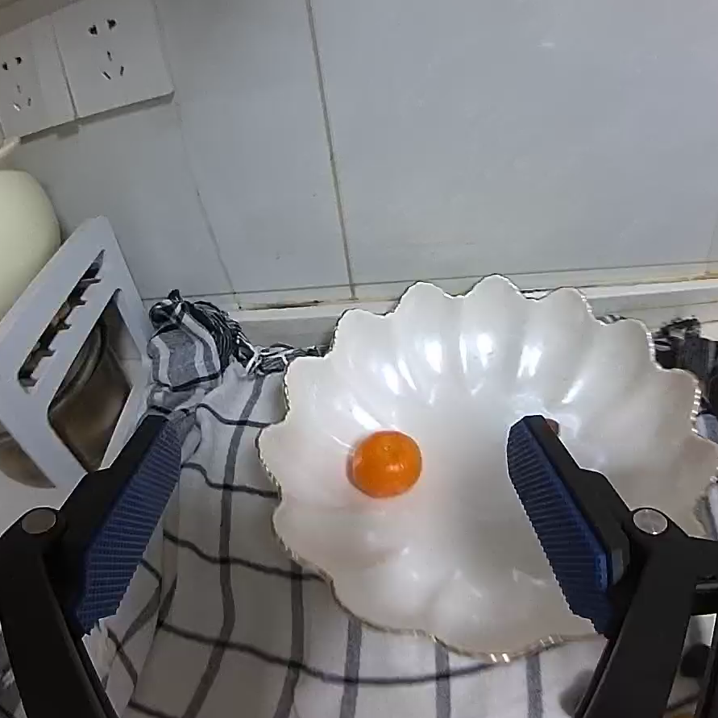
Depth estimate for the white scalloped plate near column 471, row 371, please. Tell me briefly.
Around 37.7 cm.

Find a checked cloth and give the pixel.
column 229, row 628

At which pixel can you see a white rack, and how far away, in cm?
column 60, row 354, 29.1 cm

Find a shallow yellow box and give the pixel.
I'd need a view that shows the shallow yellow box, and this one doesn't.

